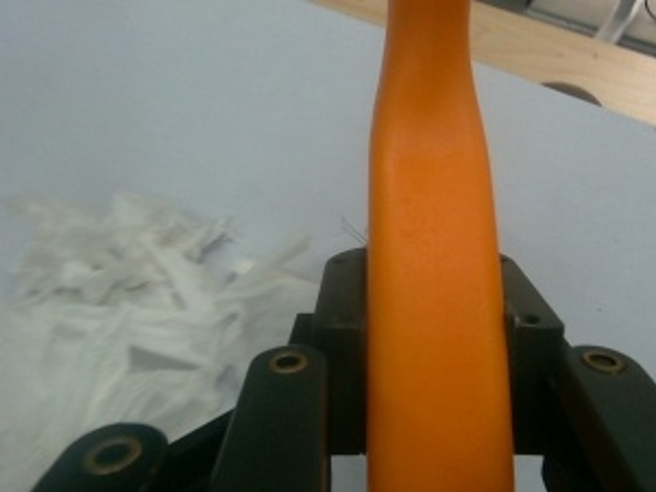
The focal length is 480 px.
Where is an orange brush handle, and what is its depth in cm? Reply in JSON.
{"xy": [441, 432], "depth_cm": 7.1}
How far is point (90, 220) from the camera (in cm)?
16.8
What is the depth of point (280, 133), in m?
0.249
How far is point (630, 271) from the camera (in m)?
0.206
